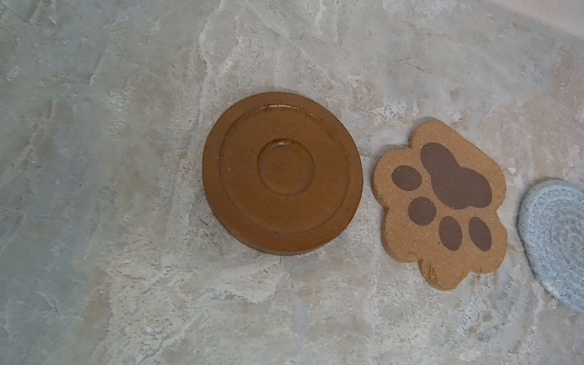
> What's the depth to the blue-grey knit round coaster seen at 571,246?
28.6 cm
> So how far away from us is the spot at pixel 261,191 in this picture?
25.1 cm
> How far away does the tan cork paw-print coaster seen at 441,202 sit from the point where this was shot?
27.6 cm
> Tell me how far into the scene the spot at pixel 193,177 sits, measured from the camera.
25.3 cm
> Depth to the spot at pixel 405,46, please.
32.7 cm
> What's the distance from my viewpoint to the spot at pixel 32,312?
21.5 cm
> The spot at pixel 533,52 or the spot at pixel 131,338: which one is nearer the camera?
the spot at pixel 131,338
> Not the pixel distance, the real one: how far is the blue-grey knit round coaster seen at 571,246 from the spot at pixel 193,177?
30.2 cm
